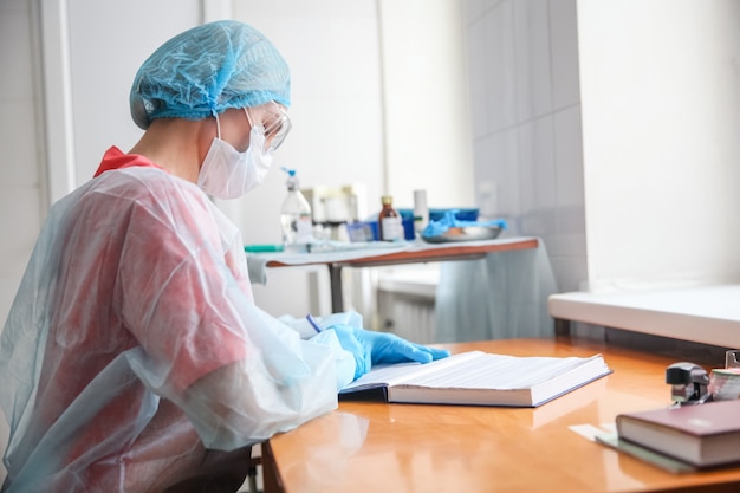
the medical supply on table at <296, 216> grasp width (m) = 0.07
the open book at <476, 380> size along longest axis (m) = 0.38
range to the open book at <476, 380> (m) = 1.55
